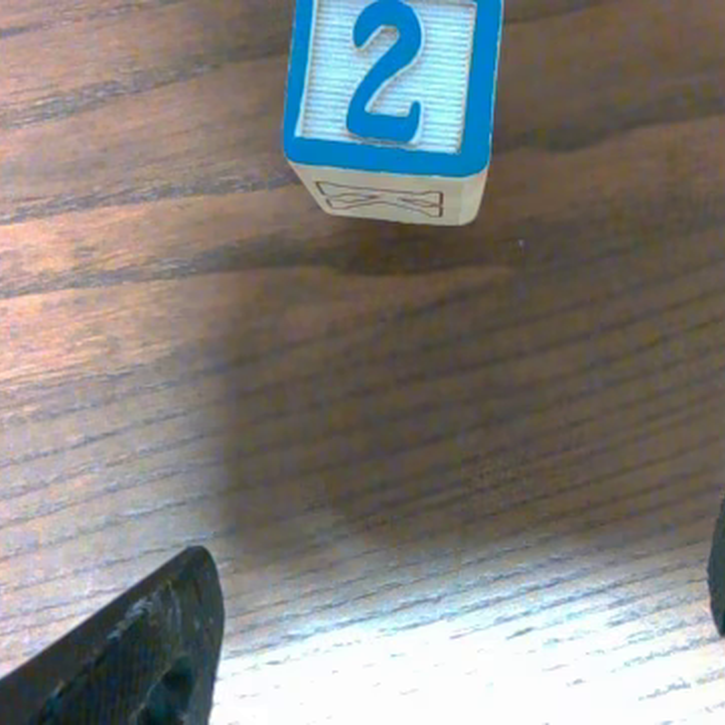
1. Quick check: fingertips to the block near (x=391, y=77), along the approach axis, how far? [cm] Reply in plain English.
In the pointing direction, the distance still to close between the jaws and the block near (x=391, y=77) is 3.0 cm.
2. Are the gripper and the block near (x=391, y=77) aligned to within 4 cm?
No
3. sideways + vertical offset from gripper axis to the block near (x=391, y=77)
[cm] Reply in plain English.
In gripper coordinates, pointing the fingers straight at the block near (x=391, y=77) calls for a shift of 0.9 cm left and 6.9 cm up.
